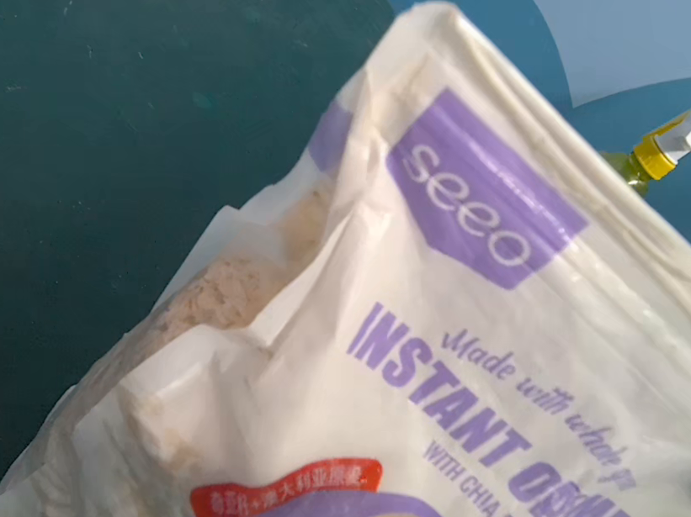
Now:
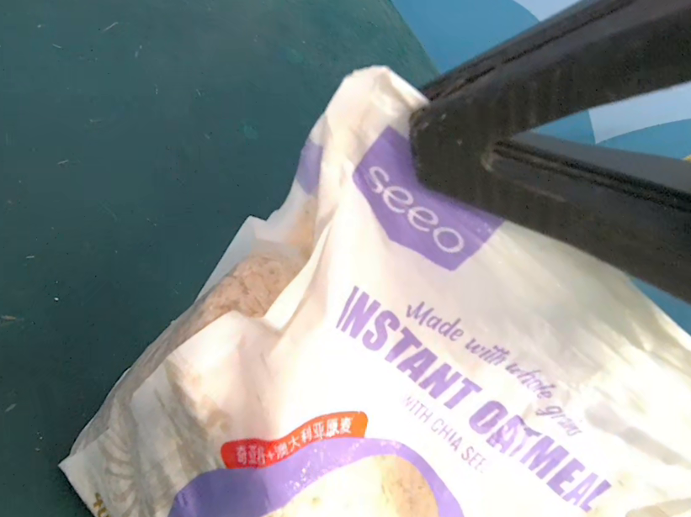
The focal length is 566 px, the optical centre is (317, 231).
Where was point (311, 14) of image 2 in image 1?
out of view
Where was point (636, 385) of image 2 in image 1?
moved
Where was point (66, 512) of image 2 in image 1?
out of view
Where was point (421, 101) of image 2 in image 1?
moved
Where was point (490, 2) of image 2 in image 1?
out of view
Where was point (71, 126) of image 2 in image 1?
out of view
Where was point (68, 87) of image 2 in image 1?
out of view
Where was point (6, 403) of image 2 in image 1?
out of view
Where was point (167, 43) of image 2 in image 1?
out of view
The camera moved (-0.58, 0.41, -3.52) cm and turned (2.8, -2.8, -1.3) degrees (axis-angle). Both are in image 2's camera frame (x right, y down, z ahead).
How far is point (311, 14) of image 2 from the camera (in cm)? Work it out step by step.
In image 1: out of view, so can't triangulate
Depth ~ 50.3 cm
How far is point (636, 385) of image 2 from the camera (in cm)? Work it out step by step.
In image 1: it moved, so can't triangulate
Depth ~ 11.8 cm
